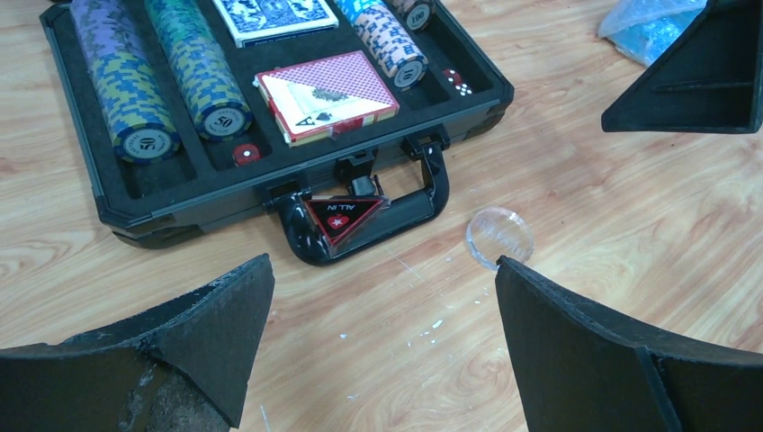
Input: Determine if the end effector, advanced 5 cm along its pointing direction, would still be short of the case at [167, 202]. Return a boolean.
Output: true
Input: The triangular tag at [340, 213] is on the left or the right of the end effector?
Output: Easy: left.
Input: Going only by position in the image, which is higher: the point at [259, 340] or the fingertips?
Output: In the image, the fingertips appear higher than the point at [259, 340].
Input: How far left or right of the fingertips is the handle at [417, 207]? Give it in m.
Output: Roughly 0.023 m right.
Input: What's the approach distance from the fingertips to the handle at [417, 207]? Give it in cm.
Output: 12.0 cm in the pointing direction.
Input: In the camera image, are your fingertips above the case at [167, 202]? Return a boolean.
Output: False.
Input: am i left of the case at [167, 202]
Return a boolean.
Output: false
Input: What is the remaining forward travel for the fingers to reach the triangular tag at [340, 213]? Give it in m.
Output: Approximately 0.099 m.
